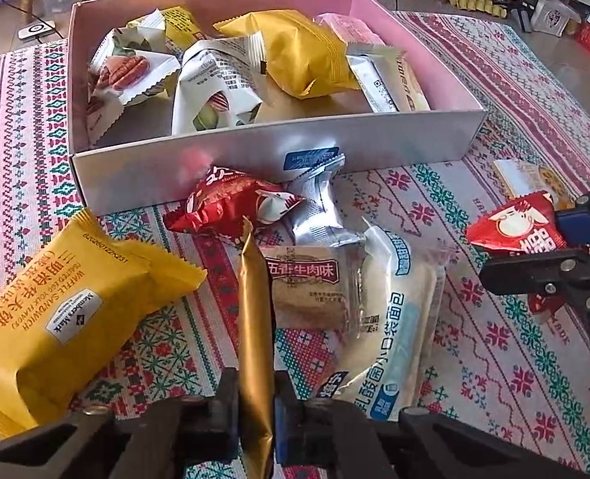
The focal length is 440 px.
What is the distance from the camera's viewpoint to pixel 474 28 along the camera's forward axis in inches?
18.65

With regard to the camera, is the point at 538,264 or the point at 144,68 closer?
the point at 538,264

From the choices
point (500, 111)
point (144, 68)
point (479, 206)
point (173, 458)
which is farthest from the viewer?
point (500, 111)

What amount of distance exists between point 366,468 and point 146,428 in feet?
0.152

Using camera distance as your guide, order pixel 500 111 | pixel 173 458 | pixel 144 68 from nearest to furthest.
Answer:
pixel 173 458, pixel 144 68, pixel 500 111

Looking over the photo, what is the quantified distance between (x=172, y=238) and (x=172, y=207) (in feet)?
0.068

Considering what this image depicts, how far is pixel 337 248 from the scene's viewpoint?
21.1 centimetres

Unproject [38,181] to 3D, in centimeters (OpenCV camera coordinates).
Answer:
(-15.0, -3.7, 22.8)

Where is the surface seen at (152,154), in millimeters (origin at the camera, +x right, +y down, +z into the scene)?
(-67, -42, 200)

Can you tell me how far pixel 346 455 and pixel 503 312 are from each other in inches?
7.25

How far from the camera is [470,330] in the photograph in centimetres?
21.4

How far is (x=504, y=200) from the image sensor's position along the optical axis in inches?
11.17

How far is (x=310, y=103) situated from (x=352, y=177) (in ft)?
0.236

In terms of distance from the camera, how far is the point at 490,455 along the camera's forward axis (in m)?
0.073

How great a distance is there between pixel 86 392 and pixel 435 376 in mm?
159

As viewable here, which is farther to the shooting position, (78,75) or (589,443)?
(78,75)

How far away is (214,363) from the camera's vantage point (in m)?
0.186

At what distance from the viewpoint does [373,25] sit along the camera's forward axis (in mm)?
354

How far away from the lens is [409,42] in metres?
0.318

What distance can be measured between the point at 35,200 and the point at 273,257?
141 mm

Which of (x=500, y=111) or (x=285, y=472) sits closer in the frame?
(x=285, y=472)

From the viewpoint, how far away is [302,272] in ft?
0.649

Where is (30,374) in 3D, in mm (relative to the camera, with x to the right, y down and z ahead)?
(-92, 46, 128)
